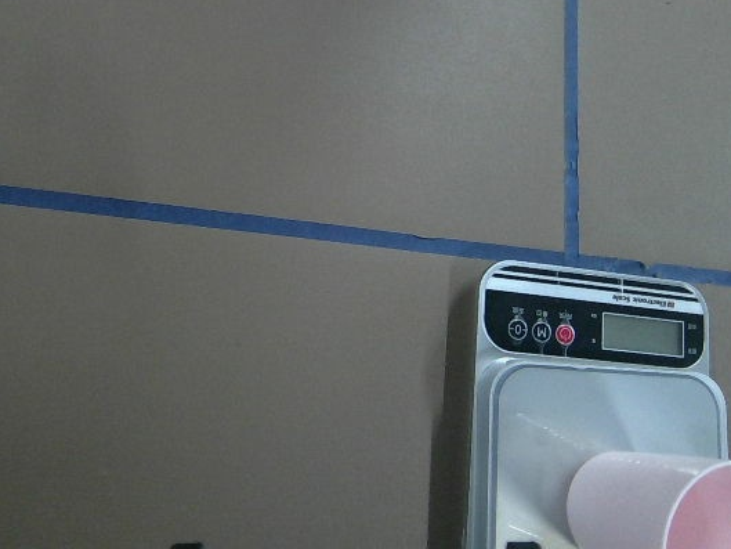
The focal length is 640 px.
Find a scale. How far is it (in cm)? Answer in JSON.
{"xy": [592, 361], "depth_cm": 36.6}
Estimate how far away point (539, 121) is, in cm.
40.8
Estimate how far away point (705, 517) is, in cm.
30.3
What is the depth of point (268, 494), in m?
0.34
